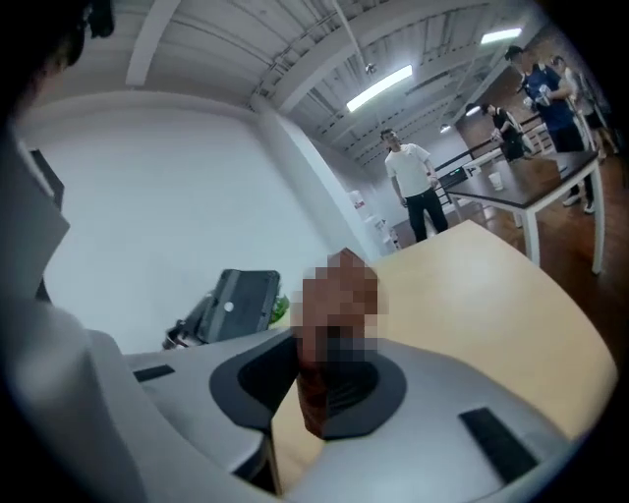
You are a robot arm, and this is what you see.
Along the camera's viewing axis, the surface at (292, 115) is 190.1 centimetres out.
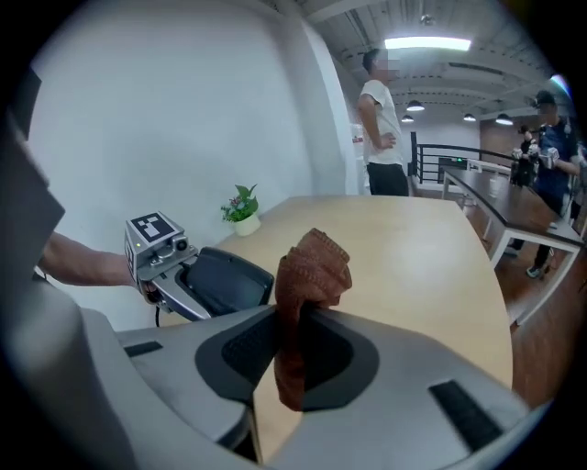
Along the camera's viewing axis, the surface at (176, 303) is 12.4 centimetres out.
